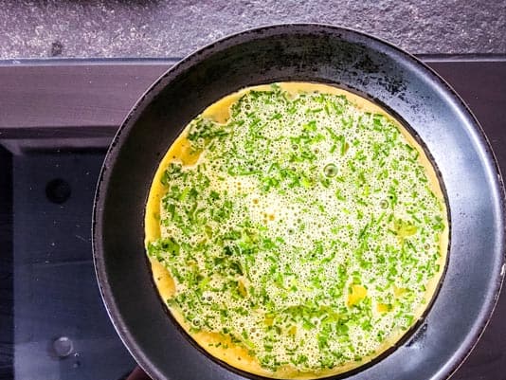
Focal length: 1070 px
[request] I'm curious how wide the omelette at pixel (296, 230) is. (Unit: m)
[reply] 0.200 metres
[request] Give the depth of the omelette at pixel (296, 230) relative to the camera. (Unit: m)
[reply] Somewhere near 0.716 metres.
